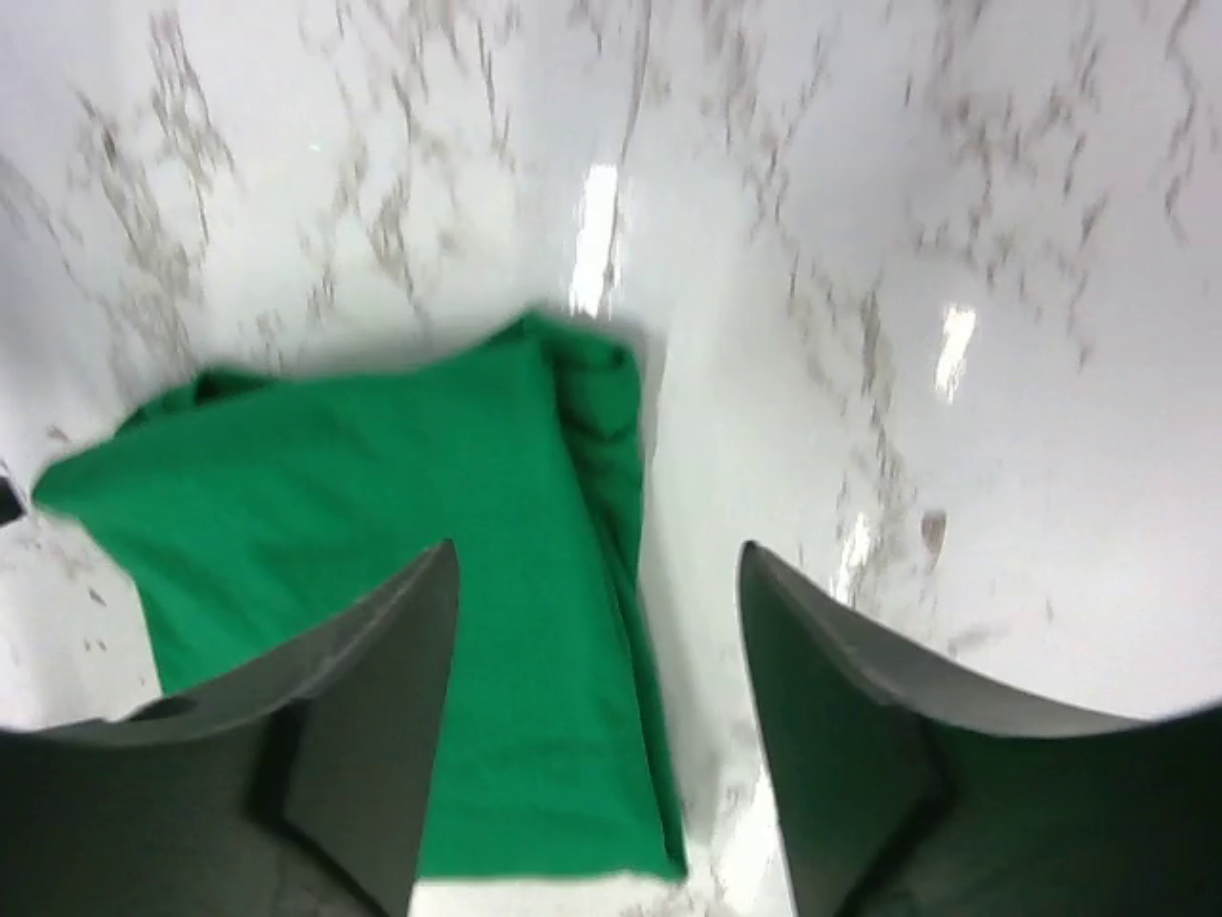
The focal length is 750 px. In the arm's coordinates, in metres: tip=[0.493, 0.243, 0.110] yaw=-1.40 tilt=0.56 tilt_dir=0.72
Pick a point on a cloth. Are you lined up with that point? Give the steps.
Cloth: pixel (256, 501)
Going straight down, the gripper lands at: (693, 418)
Gap right in the picture ≈ -0.139 m
Gap up in the picture ≈ -0.031 m
Picture right, in the arm's axes = (cos(yaw), sin(yaw)) = (cos(-1.40), sin(-1.40)) = (0.170, -0.985)
Picture up, in the arm's axes = (-sin(yaw), cos(yaw)) = (0.985, 0.170)
Move = gap right * picture right + gap up * picture up = -0.139 * (0.170, -0.985) + (-0.031) * (0.985, 0.170) = (-0.054, 0.132) m
Goal = tip + move = (0.493, 0.243) + (-0.054, 0.132) = (0.439, 0.375) m
Length of the move = sqrt((-0.054)^2 + 0.132^2) = 0.143 m
Lined up (within 0.02 m)? 0.143 >= 0.02, so no
